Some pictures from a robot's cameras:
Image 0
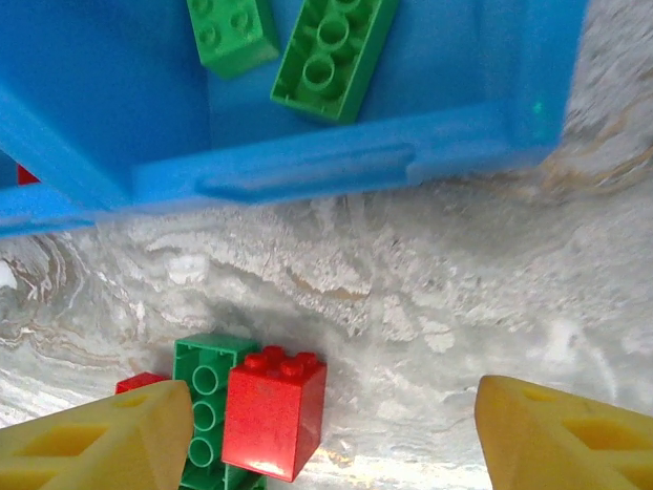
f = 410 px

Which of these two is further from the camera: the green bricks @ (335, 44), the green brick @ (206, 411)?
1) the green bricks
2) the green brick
2
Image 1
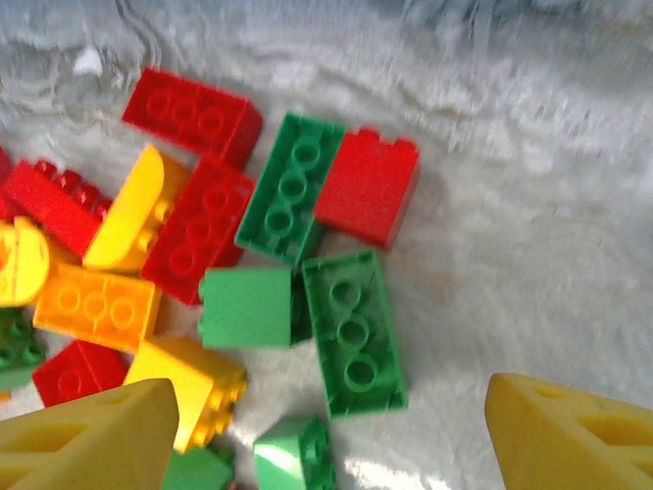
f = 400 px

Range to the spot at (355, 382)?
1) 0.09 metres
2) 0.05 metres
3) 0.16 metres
3
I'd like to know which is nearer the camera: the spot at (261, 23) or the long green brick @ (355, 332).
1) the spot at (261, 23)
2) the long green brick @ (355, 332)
2
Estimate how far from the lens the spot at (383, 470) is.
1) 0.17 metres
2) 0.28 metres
1
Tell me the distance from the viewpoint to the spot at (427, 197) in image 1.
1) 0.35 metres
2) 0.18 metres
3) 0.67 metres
2
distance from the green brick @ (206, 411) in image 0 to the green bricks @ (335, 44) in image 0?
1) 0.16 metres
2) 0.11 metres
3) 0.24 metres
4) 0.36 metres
1
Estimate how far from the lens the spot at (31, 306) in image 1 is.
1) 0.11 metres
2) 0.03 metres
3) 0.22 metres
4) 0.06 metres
3
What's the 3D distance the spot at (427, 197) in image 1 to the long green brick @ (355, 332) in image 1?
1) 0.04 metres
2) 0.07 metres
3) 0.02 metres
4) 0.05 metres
2
